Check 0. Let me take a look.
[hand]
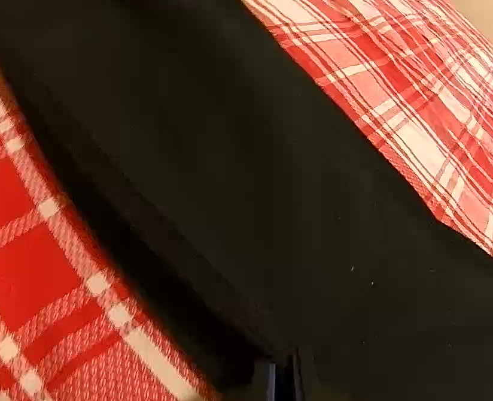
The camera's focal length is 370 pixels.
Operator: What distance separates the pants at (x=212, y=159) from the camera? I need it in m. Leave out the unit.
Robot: 0.156
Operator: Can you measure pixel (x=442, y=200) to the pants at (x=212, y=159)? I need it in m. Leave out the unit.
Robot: 0.174
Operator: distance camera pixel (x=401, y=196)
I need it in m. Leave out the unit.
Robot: 0.196
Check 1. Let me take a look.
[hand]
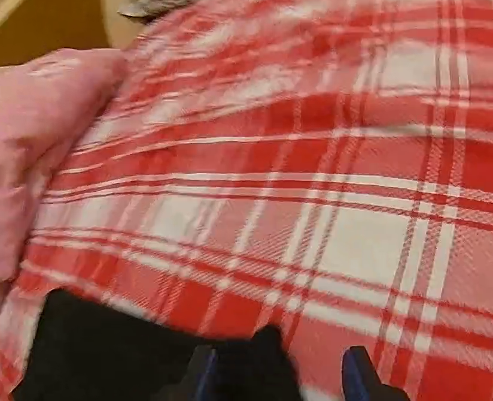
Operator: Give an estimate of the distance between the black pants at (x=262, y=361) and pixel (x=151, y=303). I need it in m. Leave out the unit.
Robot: 0.122
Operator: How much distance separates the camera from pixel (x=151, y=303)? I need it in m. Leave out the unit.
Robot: 0.254
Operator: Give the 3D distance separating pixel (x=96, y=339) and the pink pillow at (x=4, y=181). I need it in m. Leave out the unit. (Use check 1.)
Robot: 0.376
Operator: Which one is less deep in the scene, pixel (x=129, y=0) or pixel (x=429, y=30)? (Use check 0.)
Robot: pixel (x=129, y=0)
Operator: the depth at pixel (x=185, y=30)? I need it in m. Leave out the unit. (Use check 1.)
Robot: 0.685
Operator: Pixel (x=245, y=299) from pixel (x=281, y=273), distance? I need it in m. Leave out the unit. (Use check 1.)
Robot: 0.027
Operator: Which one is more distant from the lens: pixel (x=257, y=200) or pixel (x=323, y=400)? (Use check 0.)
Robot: pixel (x=257, y=200)
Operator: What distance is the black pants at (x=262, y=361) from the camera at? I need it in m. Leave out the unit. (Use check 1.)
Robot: 0.158
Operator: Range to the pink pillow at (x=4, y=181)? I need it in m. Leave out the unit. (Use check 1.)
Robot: 0.477
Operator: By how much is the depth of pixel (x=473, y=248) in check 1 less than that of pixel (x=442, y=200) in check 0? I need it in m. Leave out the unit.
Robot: 0.084
